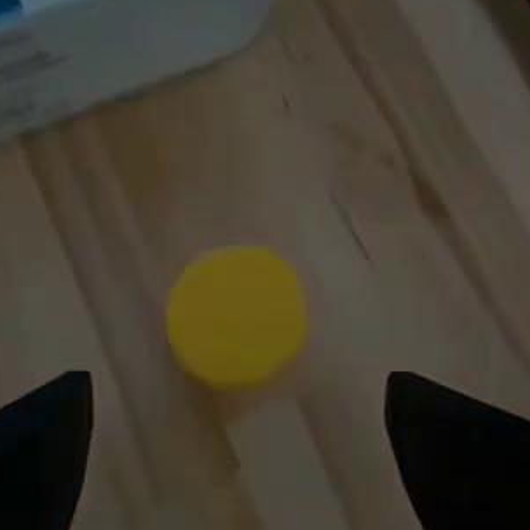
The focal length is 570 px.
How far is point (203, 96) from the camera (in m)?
0.188
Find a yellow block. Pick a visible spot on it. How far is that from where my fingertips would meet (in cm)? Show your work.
Where the fingertips would meet: at (245, 393), depth ≈ 10.9 cm
Yellow block: at (236, 318), depth ≈ 11.3 cm
Ahead = object depth - fingertip depth = 11.3 - 10.9 = 0.4 cm
Right of the fingertips ≈ -0.1 cm
Down from the fingertips ≈ -1.4 cm
Distance = sqrt(ahead^2 + right^2 + down^2) = sqrt(0.4^2 + (-0.1)^2 + (-1.4)^2) = 1.5 cm
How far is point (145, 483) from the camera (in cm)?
16.4
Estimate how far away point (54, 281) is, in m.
0.177
